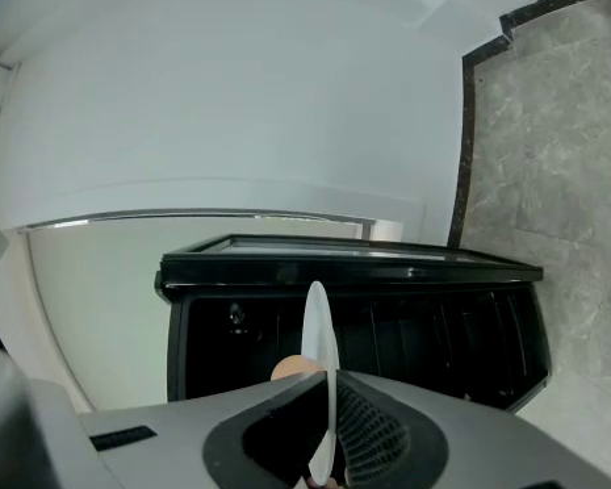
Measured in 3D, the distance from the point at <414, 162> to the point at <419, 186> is 11.3 centimetres.
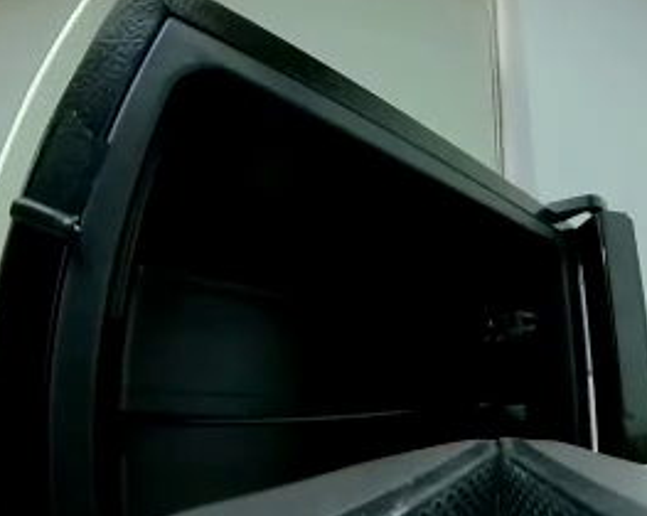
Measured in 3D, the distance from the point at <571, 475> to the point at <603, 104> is 118.0 centimetres.
